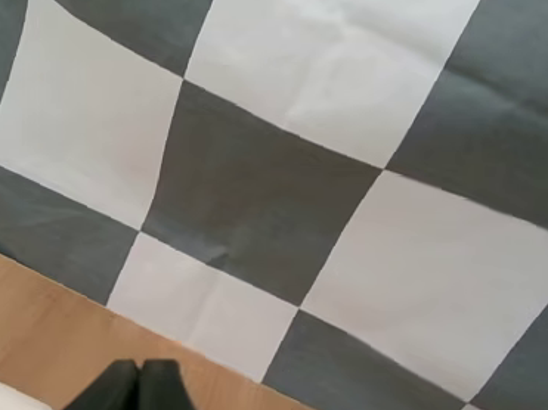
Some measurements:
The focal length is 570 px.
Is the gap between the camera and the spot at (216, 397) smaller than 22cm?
no
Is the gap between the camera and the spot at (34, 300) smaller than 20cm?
no
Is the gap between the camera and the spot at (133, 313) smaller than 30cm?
no
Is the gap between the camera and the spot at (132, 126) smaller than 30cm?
no
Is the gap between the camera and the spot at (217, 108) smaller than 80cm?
yes
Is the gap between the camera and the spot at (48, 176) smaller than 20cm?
no
